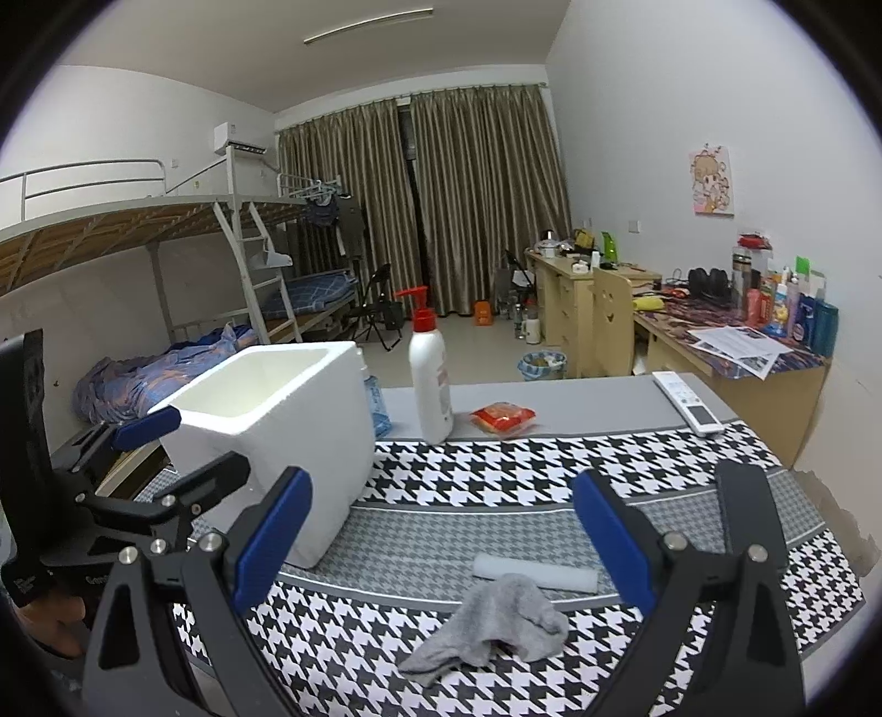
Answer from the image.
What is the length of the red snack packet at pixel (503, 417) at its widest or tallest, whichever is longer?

8.0 cm

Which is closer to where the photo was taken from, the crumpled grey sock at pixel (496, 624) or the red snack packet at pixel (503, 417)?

The crumpled grey sock

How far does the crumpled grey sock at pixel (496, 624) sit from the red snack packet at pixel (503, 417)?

28.5 cm

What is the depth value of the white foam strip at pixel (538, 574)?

23.4 cm

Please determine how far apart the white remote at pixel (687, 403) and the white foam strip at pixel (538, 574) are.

35.3 cm

